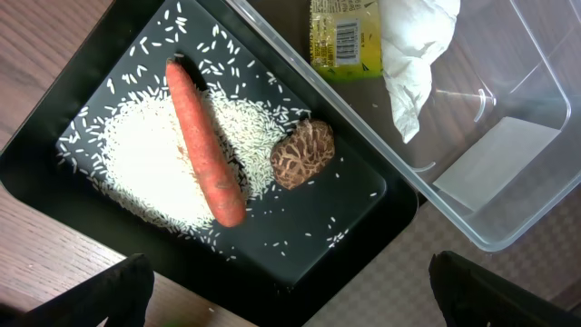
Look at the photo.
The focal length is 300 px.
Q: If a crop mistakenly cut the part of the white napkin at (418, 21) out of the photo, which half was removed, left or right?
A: right
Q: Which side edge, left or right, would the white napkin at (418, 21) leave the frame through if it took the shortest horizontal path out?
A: right
